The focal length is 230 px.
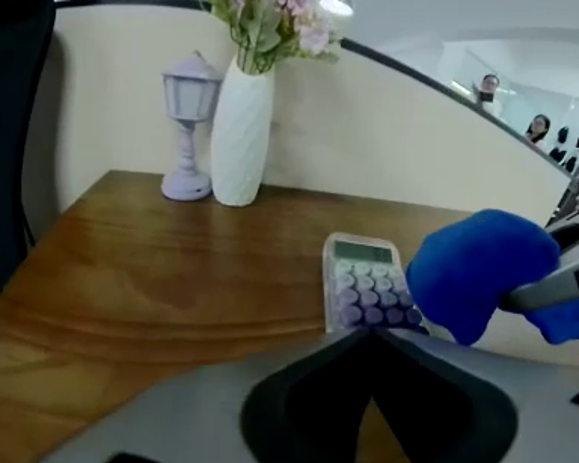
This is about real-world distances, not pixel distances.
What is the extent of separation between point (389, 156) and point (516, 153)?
45.3 cm

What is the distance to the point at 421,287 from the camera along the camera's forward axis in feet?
0.518

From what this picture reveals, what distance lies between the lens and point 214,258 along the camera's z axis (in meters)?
0.255

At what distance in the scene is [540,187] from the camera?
1.662 feet

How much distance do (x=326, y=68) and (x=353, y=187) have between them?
231 millimetres

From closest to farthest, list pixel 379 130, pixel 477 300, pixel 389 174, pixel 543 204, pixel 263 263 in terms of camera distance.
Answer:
pixel 477 300, pixel 263 263, pixel 379 130, pixel 389 174, pixel 543 204

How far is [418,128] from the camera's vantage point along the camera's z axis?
380 mm

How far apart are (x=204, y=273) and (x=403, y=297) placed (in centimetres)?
19.8

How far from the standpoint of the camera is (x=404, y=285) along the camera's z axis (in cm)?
21.2

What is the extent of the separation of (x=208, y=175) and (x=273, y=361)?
0.337 meters

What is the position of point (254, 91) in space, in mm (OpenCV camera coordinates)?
(-50, -163, 253)

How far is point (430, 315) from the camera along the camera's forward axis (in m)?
0.154

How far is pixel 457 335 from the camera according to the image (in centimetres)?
14.4

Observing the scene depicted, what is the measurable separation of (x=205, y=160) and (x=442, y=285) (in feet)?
1.218

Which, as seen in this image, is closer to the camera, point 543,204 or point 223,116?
point 223,116

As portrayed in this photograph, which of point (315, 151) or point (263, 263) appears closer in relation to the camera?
point (263, 263)

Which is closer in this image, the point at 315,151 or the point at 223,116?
the point at 223,116

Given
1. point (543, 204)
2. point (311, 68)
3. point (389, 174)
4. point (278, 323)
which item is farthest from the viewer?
point (543, 204)

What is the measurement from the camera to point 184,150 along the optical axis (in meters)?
0.320

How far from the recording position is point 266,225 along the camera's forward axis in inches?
12.61

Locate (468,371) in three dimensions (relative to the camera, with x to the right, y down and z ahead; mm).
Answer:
(50, 45, 49)

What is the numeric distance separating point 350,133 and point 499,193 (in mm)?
551

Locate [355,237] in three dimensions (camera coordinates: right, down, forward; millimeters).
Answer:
(80, 8, 274)
